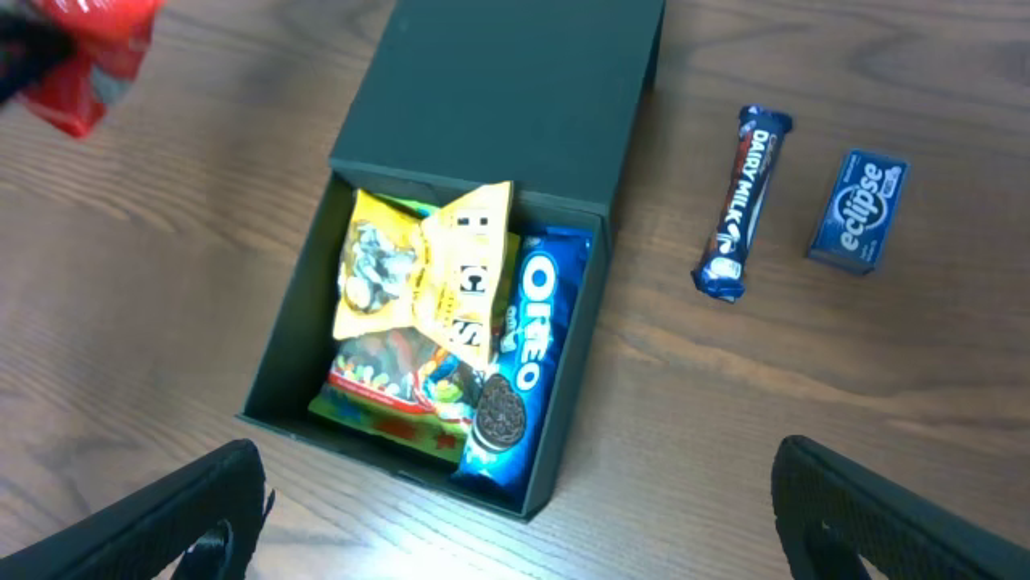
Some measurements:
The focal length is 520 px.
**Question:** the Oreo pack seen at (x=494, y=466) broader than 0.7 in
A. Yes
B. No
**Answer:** A

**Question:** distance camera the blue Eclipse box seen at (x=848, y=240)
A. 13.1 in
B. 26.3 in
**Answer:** A

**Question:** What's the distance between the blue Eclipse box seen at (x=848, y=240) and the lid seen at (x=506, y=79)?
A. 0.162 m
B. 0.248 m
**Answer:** B

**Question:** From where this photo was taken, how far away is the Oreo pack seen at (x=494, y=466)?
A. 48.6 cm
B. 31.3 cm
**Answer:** B

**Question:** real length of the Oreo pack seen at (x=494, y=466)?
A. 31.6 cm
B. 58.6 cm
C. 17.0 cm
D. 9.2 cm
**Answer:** C

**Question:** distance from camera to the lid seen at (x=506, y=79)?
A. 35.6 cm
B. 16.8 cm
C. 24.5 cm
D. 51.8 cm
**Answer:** A

